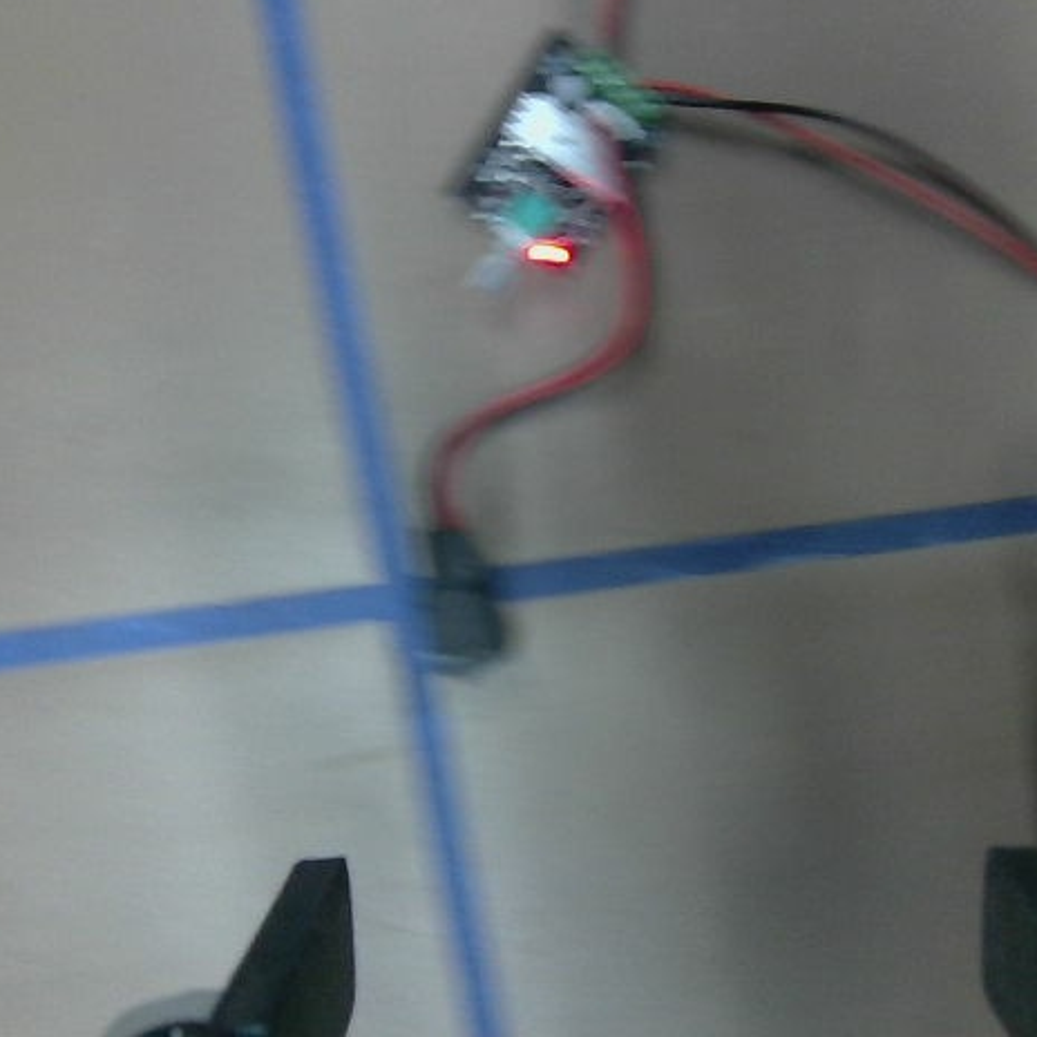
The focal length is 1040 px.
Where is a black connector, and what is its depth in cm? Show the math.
Location: (465, 622)
Edge pixels: (462, 531), (469, 672)
Span in the image = sqrt((469 - 462)^2 + (672 - 531)^2) = 141 px
Physical span: about 3.8 cm
Distance = focal length * physical span / span in the image = 1040 * 3.8 / 141 = 28.0 cm
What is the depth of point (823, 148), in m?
0.270
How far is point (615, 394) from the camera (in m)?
0.272
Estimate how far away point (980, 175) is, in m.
0.274
